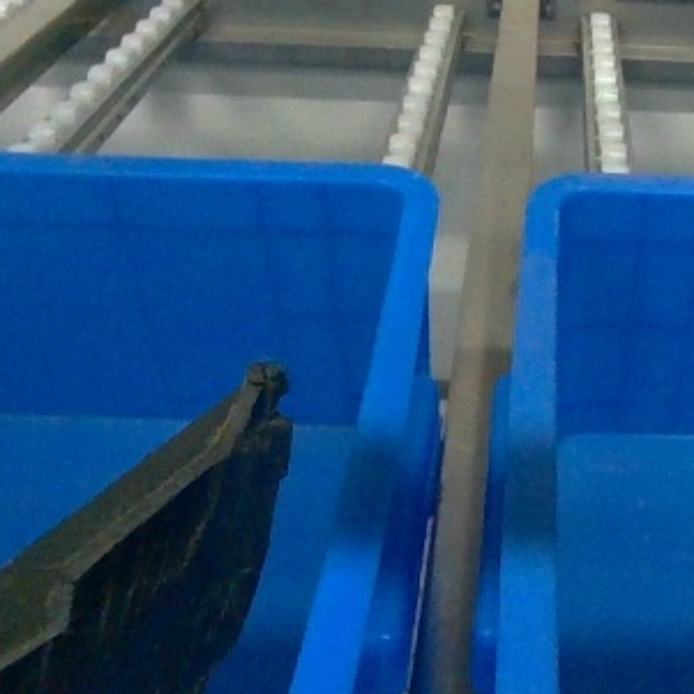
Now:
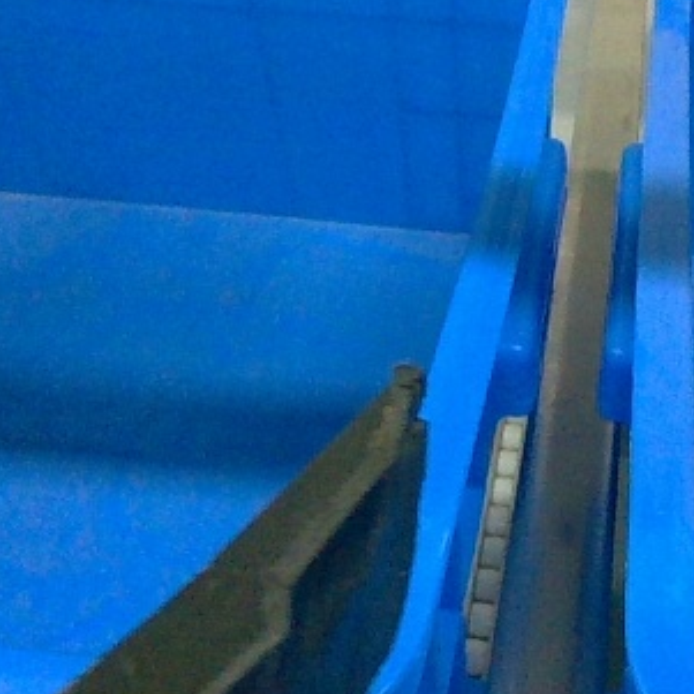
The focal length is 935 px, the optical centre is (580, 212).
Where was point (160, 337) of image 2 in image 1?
hidden
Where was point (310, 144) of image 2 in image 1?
[185, 348]
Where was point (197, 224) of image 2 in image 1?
[67, 432]
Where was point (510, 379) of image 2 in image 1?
[379, 673]
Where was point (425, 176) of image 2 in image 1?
[307, 373]
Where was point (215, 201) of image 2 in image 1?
[87, 406]
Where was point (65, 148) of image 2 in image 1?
out of view
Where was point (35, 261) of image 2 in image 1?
out of view
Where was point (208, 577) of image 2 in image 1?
on the gripper
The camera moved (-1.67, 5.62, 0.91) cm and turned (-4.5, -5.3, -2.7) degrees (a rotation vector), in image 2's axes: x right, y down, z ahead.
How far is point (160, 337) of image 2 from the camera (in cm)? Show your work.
Same point in image 1: hidden, so can't triangulate
Depth ≈ 44.5 cm
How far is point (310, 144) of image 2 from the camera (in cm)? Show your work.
Same point in image 1: (185, 348)
Lens distortion: small
Corrected for the turn = (185, 348) rotated by (4.5, 5.3, 2.7) degrees = (282, 254)
Parallax in y = 254 - 144 = 110 px
Pixels from centre = 254 - 212 = 42 px
Depth = (focal length × move down - pixels from centre × move ahead) / parallax = (935 × 5.62 - 42 × 0.91) / 110 = (5254.7 - 38.22) / 110 = 5216.48 / 110 = 47.4 cm
